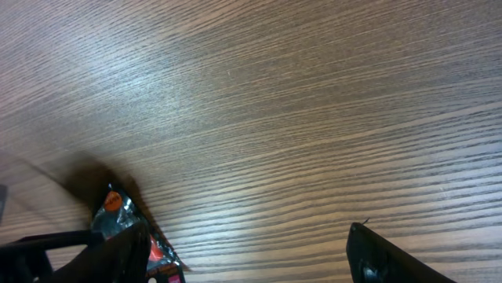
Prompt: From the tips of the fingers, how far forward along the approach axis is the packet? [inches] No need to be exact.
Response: Close to 5 inches.

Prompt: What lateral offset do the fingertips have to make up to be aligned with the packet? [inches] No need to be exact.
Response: For the packet: 5 inches left.

